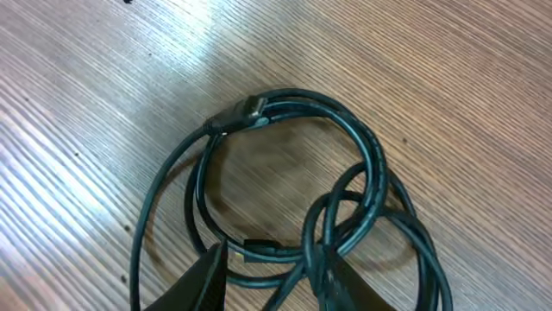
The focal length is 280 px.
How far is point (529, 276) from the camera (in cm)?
16.9
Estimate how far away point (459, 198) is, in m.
0.177
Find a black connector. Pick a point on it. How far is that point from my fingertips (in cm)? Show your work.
Where the fingertips would meet: pixel (272, 257), depth ≈ 9.5 cm
Black connector: pixel (236, 117), depth ≈ 17.9 cm
Ahead = object depth − fingertip depth = 17.9 − 9.5 = 8.4 cm
Right of the fingertips ≈ -2.3 cm
Down from the fingertips ≈ -5.8 cm
Distance = √(ahead² + right² + down²) = √(8.4² + (-2.3)² + (-5.8)²) = 10.5 cm
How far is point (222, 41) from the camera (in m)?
0.200
